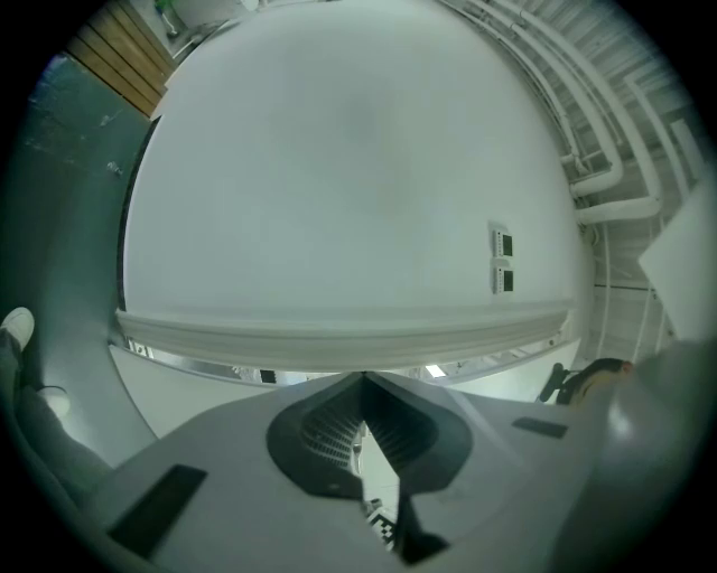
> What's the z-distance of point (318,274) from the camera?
Roughly 395mm
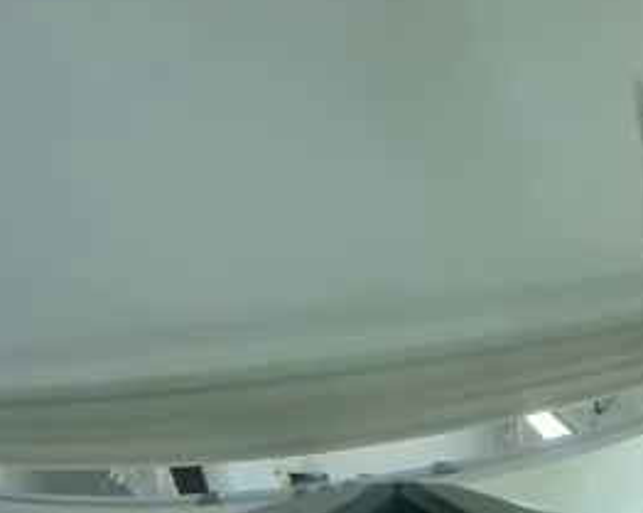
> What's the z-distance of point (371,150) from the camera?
Roughly 387mm
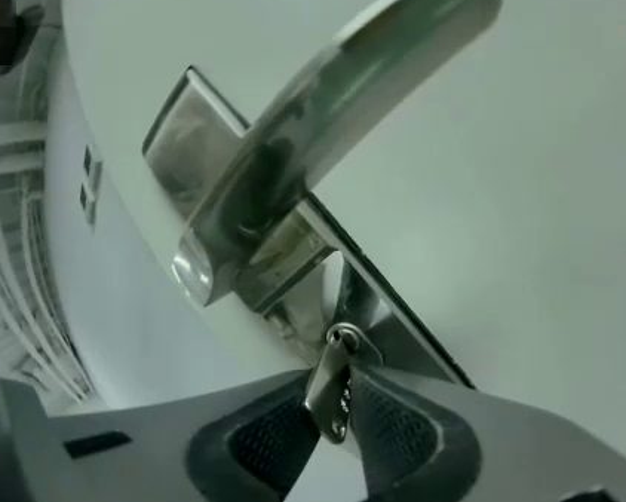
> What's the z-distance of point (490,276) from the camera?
Roughly 95mm
